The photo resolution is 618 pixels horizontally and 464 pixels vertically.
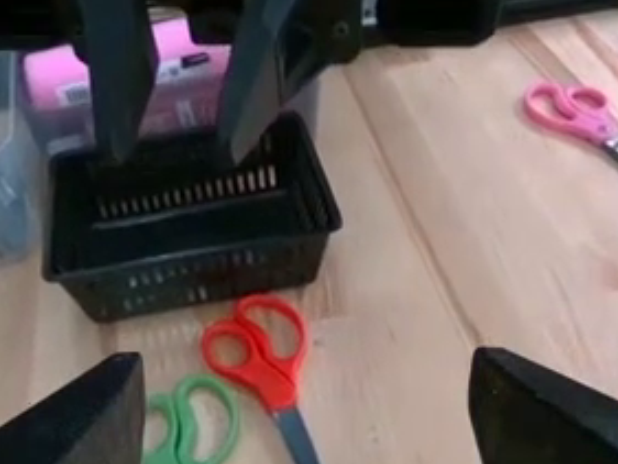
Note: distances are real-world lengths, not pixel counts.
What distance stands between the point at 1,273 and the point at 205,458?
0.191 m

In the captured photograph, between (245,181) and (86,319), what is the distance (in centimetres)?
13.5

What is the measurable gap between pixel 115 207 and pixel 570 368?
0.282 meters

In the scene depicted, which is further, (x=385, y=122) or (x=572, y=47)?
(x=572, y=47)

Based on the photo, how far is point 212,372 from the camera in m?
0.367

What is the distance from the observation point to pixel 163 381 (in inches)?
14.32

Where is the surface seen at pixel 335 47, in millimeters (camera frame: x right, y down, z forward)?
(8, -59, 232)

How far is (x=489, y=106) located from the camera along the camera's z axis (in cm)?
53.4

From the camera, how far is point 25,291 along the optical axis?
416mm

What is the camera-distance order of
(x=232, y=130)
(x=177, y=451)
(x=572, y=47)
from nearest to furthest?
1. (x=232, y=130)
2. (x=177, y=451)
3. (x=572, y=47)

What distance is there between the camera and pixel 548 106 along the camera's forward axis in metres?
0.524

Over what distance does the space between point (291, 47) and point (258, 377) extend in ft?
0.637

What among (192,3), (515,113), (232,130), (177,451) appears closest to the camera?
(232,130)

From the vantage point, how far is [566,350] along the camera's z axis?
369mm

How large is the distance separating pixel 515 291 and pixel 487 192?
3.37 inches

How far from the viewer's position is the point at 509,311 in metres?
0.390

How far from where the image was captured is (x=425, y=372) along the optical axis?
1.190ft

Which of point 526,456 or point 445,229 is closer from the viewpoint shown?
point 526,456

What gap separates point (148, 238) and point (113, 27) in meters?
0.257

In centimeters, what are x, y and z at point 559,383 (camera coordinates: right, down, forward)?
(3.2, 1.9, 9.2)

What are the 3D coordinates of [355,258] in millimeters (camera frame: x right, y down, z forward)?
(26, 16, 425)

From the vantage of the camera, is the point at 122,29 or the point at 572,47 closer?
the point at 122,29

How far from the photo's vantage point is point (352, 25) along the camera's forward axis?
227mm
